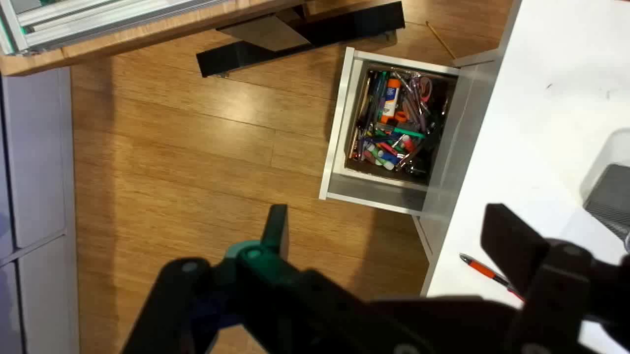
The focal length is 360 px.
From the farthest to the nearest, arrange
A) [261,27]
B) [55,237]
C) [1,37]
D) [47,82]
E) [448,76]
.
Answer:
1. [55,237]
2. [47,82]
3. [448,76]
4. [261,27]
5. [1,37]

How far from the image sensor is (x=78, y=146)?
4.266 feet

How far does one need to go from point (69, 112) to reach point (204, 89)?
0.487m

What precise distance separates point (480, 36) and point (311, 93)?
0.541 m

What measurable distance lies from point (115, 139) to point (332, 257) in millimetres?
882

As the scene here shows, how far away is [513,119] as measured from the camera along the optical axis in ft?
1.524

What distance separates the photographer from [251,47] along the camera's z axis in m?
1.037

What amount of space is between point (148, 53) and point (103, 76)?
7.32 inches

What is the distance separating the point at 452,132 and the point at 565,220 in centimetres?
24.2

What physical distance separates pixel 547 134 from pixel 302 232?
0.949 m

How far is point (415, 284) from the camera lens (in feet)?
4.348

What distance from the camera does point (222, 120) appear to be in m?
1.230

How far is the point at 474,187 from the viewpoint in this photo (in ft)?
1.616

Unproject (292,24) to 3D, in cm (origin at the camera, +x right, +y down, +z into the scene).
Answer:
(-5.8, -37.2, 86.8)

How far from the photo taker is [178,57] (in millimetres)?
1186

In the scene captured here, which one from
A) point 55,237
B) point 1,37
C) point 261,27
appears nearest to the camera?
point 1,37

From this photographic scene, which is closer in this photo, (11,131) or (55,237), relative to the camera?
(11,131)

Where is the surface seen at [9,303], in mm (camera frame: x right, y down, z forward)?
(-967, 392, 1138)

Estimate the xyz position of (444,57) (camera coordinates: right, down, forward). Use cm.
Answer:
(39.4, -37.6, 111.4)

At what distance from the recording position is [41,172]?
117.2 cm

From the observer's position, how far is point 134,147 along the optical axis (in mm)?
1280

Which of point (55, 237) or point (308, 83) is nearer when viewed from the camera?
point (308, 83)
